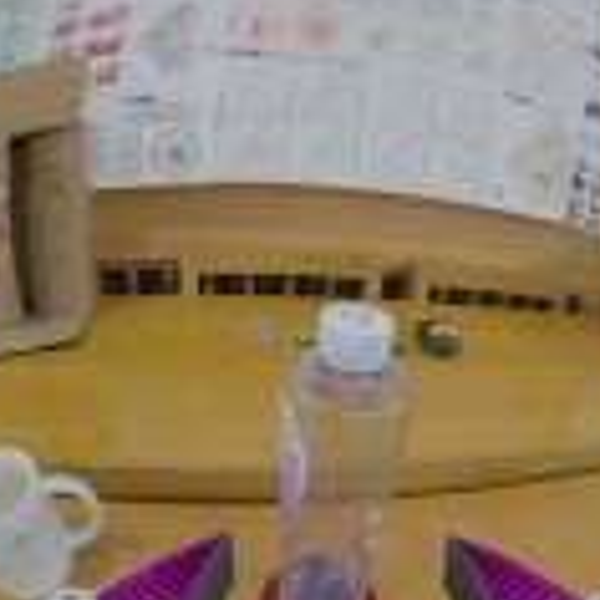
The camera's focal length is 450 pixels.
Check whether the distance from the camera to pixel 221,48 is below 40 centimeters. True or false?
false
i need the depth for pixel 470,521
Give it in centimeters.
36.1 centimeters
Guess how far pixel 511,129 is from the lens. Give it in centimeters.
74.5 centimeters
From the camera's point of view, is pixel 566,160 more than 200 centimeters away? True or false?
false
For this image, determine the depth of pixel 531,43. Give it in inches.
26.9 inches
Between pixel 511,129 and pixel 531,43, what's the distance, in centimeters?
20.7 centimeters
